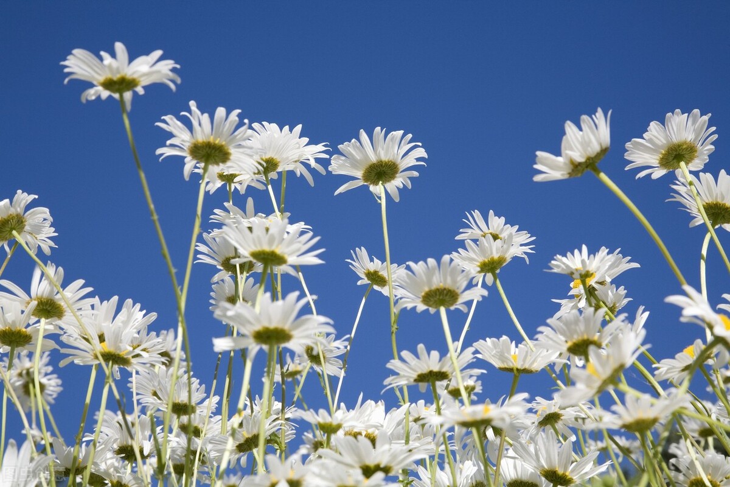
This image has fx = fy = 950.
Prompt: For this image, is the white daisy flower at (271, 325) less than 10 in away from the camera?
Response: nope

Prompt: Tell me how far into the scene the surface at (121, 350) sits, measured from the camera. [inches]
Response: 22 in

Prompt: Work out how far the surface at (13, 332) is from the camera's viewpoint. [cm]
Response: 58 cm

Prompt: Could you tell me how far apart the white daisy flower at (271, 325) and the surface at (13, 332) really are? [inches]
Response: 8 in

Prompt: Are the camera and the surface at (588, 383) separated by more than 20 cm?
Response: yep

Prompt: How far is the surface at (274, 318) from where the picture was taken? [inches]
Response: 18 in

